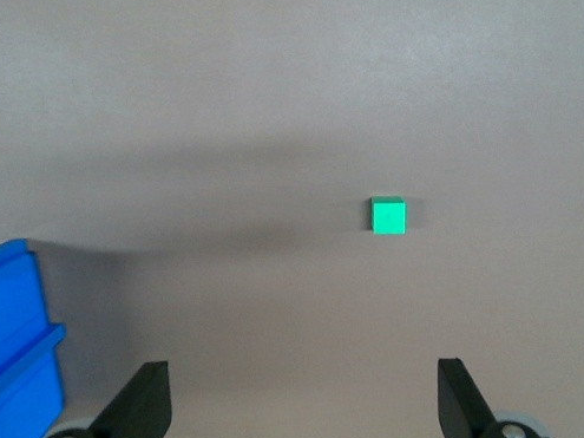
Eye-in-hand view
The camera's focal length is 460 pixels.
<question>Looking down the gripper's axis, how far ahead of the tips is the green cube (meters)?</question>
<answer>0.351</answer>
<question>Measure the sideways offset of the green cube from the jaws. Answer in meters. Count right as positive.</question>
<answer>0.074</answer>
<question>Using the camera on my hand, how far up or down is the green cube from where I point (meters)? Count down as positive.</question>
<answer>-0.003</answer>
